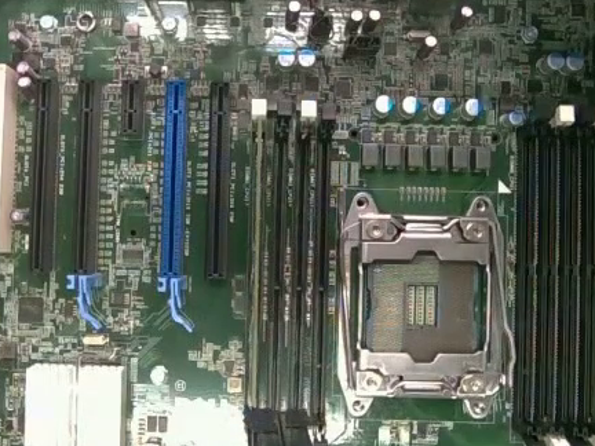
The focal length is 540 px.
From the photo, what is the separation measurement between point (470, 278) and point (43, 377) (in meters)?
0.201

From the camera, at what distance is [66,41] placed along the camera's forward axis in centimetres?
25.0

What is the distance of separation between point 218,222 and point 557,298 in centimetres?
16.2

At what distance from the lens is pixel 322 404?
0.825 feet

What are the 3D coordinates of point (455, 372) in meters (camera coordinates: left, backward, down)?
(-0.072, -0.254, 0.068)

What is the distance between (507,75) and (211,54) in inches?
5.55

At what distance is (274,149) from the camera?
0.832 ft

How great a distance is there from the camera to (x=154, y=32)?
0.254m

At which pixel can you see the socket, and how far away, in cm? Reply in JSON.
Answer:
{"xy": [424, 304], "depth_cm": 25.6}

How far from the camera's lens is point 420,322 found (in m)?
0.255

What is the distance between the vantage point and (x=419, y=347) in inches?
10.03

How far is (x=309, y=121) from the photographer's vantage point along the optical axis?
0.241 meters

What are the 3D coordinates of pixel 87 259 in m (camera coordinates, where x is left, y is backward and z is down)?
(0.098, -0.246, 0.017)

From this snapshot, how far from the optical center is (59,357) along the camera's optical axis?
0.245m

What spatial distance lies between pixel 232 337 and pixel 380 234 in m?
0.084
